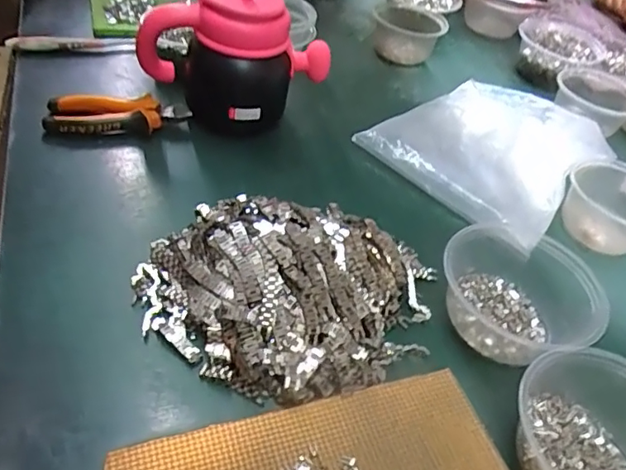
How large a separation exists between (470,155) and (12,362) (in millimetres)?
518

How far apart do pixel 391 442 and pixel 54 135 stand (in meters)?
0.454

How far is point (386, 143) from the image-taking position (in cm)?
62.9

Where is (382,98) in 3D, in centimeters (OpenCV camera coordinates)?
(9.9, -19.4, 77.0)

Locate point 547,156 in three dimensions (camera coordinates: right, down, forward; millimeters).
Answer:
(281, -94, 652)

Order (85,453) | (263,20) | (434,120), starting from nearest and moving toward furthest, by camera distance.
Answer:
(85,453), (263,20), (434,120)

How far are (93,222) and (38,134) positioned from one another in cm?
14.2

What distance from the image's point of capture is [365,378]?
0.425 m

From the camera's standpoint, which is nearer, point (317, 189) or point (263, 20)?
point (263, 20)

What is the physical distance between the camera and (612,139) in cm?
78.1

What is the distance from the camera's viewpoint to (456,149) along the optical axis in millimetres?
656

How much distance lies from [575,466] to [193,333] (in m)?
0.295

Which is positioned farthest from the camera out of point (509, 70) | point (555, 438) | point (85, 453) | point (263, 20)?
point (509, 70)

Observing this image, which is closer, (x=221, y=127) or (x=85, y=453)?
(x=85, y=453)

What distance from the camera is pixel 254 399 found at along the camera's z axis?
15.85 inches

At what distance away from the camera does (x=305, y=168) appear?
2.100 feet

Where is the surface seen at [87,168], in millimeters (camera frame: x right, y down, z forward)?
(-231, -68, 552)

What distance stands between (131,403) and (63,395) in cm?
4.8

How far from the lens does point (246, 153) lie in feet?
2.055

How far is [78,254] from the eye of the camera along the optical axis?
1.545 ft

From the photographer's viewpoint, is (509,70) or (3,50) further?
(509,70)

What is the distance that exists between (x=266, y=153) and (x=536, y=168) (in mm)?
318

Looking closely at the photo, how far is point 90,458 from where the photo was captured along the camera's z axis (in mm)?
348
